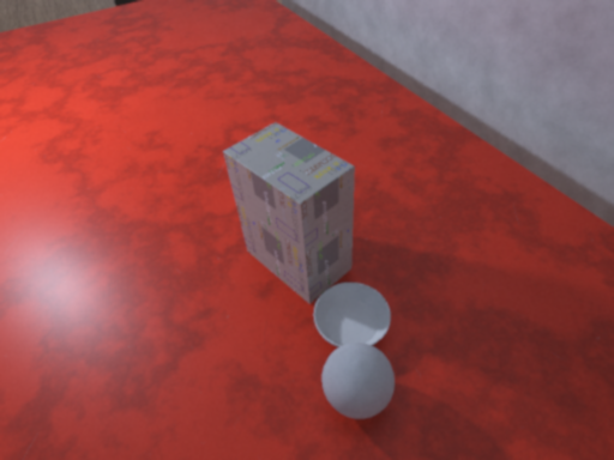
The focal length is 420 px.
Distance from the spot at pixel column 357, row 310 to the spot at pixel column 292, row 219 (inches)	5.7 inches
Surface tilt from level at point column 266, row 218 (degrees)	90 degrees
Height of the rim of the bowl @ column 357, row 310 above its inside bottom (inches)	0.7 inches
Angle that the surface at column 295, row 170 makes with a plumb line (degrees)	90 degrees
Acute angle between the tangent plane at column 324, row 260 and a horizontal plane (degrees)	90 degrees
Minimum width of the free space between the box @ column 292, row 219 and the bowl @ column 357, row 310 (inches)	0.4 inches
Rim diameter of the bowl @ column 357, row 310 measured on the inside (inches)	3.1 inches
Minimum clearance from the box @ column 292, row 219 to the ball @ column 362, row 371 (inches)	3.2 inches
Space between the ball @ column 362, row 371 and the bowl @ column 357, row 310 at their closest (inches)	0.2 inches
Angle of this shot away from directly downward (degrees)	43 degrees
